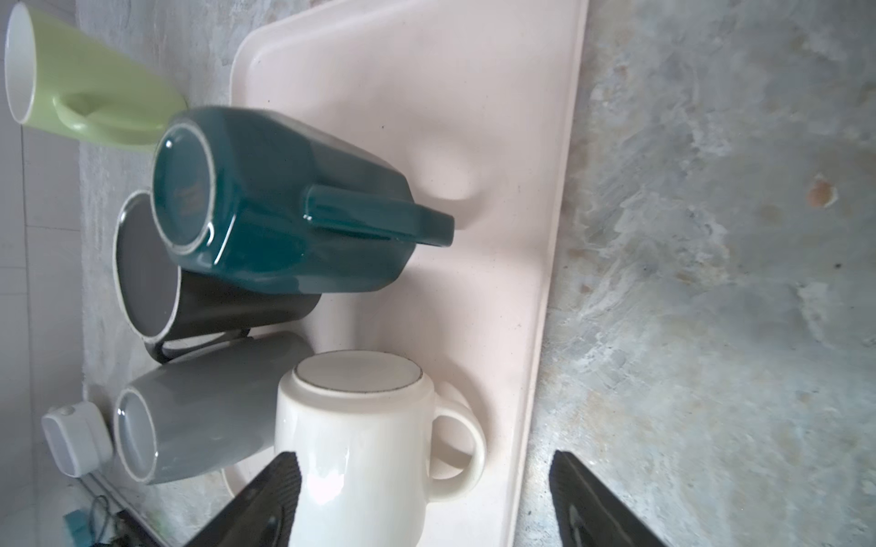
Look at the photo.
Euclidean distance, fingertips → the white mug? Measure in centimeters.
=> Around 5.1 centimetres, I'd say.
